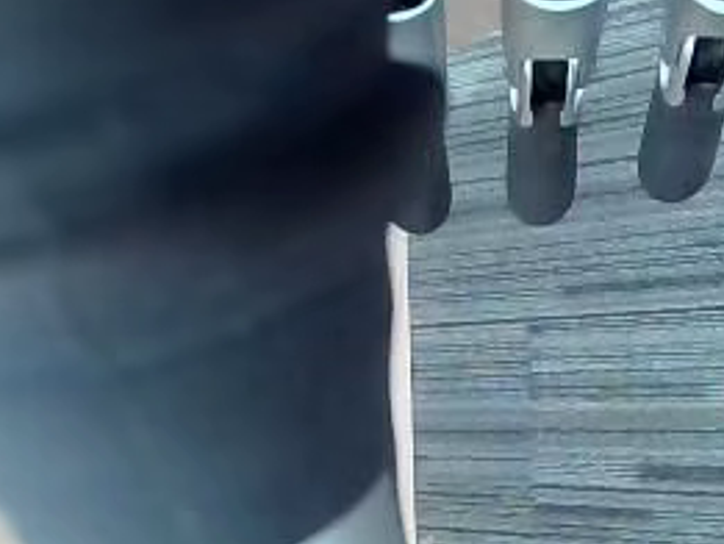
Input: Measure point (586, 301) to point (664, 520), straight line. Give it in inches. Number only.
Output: 7.0
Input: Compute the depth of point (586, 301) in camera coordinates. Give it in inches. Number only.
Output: 25.3
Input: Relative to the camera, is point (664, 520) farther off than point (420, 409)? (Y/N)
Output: N
